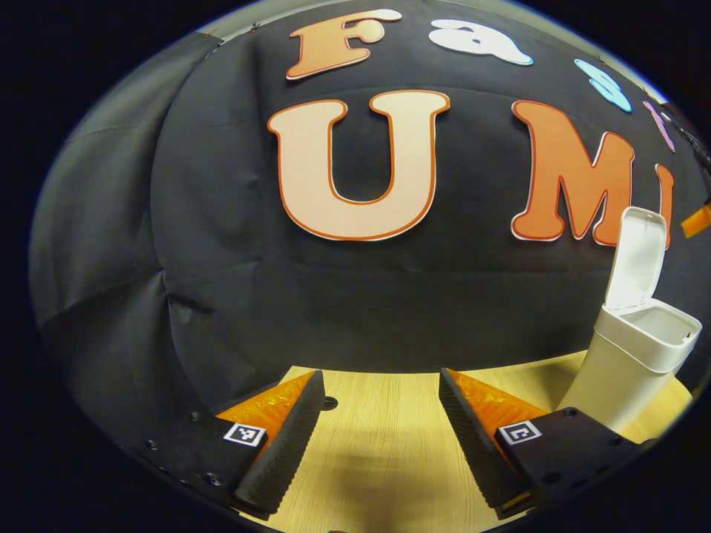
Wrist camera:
**Question:** Point (x=556, y=380) is how far from the camera?
A) 73.3 centimetres
B) 40.9 centimetres
**Answer:** B

**Question:** For the log: distance between point (x=466, y=226) and point (x=202, y=284)?
A) 52.0 centimetres
B) 23.9 centimetres
C) 246.9 centimetres
D) 113.3 centimetres
**Answer:** A

**Question:** What's the camera's distance to point (x=434, y=422)?
A) 40.7 centimetres
B) 73.8 centimetres
**Answer:** A

